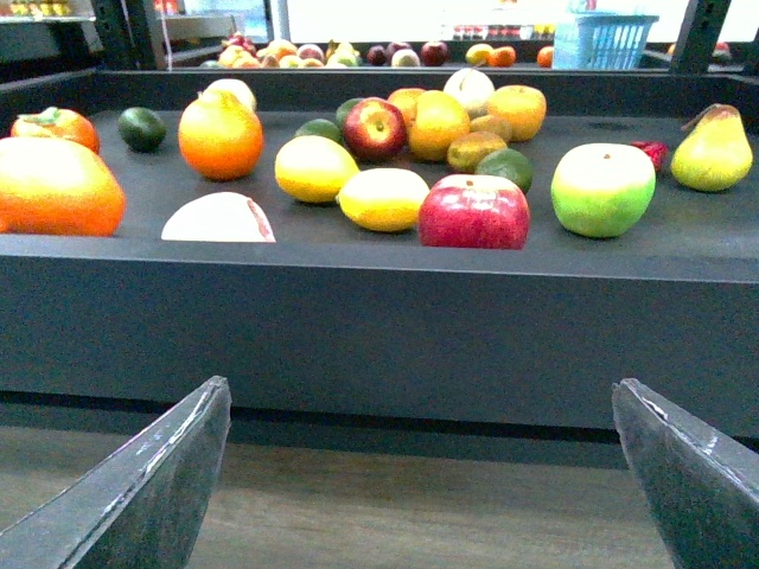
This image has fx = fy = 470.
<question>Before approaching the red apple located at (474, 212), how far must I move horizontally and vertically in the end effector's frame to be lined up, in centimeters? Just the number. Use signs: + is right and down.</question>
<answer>(5.4, 4.2)</answer>
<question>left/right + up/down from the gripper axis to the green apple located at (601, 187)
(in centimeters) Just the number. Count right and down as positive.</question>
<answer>(16.5, 4.5)</answer>
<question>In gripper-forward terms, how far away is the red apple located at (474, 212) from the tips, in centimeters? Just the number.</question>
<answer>21.8</answer>
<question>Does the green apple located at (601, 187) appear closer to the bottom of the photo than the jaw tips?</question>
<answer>no</answer>
